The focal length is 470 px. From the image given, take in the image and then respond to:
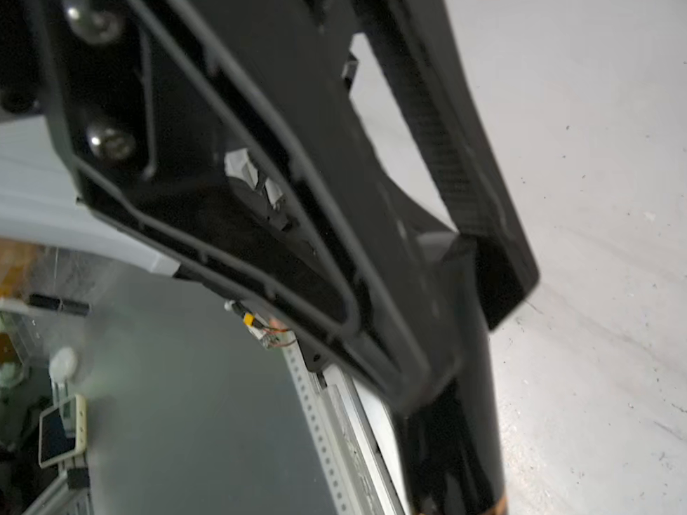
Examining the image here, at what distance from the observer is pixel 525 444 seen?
32.2cm

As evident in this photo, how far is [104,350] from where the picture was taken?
0.787 metres

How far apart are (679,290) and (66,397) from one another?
0.848 metres

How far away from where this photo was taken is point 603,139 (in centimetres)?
33.8

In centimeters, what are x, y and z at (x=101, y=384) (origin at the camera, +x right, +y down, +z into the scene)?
(-34.6, 18.0, 76.7)

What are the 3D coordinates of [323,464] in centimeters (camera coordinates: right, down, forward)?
(-1.7, 18.6, 45.1)

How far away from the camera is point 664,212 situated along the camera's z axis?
294 millimetres

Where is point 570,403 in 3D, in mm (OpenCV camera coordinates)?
(163, 97, 307)

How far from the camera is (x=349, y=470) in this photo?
429mm

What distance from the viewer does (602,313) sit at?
0.307 m

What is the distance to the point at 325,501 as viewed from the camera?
17.28 inches

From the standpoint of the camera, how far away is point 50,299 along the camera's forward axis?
0.840 m

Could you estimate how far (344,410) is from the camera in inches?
17.72
